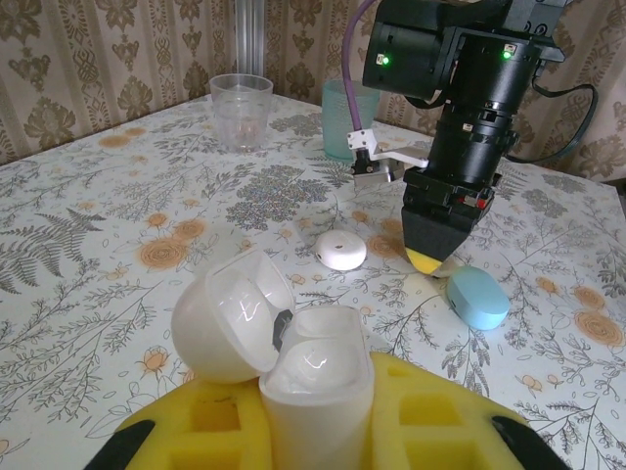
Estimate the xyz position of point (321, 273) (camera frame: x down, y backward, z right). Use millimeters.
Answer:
(35, -357, 5)

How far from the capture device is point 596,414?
0.267 metres

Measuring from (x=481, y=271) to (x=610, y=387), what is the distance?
0.124 metres

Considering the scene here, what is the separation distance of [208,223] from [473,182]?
26.1 cm

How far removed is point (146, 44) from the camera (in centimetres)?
59.2

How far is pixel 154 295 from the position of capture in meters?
0.316

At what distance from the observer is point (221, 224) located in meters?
0.403

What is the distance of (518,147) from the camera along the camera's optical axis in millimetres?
662

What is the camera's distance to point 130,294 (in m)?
0.314

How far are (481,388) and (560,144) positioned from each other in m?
0.526

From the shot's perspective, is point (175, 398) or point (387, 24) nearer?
point (175, 398)

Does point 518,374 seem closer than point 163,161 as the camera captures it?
Yes

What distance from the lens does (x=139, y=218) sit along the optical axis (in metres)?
0.397

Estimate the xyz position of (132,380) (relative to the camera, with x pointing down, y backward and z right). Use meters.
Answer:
(0.097, -0.254, -0.124)

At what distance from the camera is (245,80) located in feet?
1.793

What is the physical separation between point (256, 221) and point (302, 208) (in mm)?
60

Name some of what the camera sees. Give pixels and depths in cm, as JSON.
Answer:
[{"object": "charging case", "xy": [315, 381], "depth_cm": 6.6}]

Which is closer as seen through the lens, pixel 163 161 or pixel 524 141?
pixel 163 161
